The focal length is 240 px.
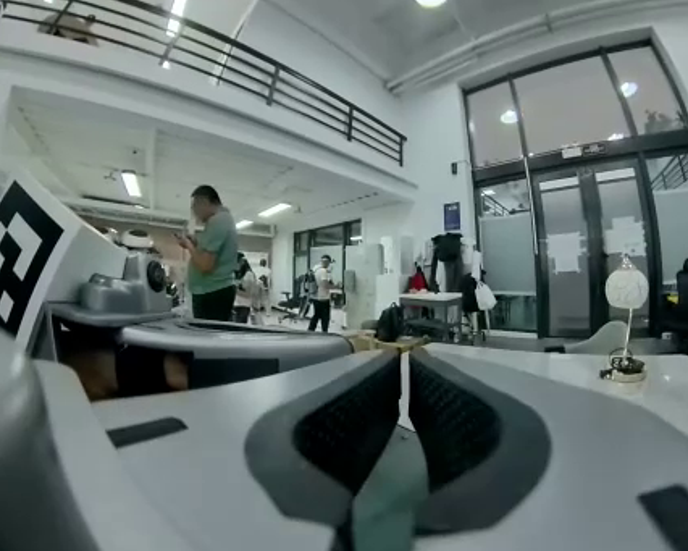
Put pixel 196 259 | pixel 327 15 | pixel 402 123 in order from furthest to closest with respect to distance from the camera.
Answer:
pixel 402 123, pixel 327 15, pixel 196 259

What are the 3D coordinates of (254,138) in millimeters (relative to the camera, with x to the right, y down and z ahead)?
(-997, -1373, 2315)

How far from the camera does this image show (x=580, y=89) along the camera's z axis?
181.1 centimetres

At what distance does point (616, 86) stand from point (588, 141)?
106.1 cm

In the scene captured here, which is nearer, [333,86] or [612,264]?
[612,264]

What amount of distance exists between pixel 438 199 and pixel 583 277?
248.0 cm

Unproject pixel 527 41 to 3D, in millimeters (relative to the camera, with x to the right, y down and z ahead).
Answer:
(2682, -3656, 2000)

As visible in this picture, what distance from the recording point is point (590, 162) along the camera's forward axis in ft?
6.38

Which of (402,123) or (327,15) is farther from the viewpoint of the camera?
(402,123)

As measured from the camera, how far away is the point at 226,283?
5.758 ft

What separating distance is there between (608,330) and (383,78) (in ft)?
16.52

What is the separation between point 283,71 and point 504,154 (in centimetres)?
347.3

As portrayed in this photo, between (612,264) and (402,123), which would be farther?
(402,123)

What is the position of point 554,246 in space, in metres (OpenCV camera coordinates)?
(2.830, -0.299, 2.511)

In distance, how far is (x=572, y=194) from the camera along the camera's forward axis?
7.297ft

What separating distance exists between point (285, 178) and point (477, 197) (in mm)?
3122

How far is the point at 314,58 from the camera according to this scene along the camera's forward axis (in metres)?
2.82

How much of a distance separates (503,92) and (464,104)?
734mm

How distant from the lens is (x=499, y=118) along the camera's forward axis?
292.4 centimetres

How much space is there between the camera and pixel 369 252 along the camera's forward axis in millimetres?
4289

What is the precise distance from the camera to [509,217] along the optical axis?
3.00m

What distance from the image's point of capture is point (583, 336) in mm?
2261

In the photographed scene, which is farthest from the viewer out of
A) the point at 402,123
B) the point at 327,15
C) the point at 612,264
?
the point at 402,123
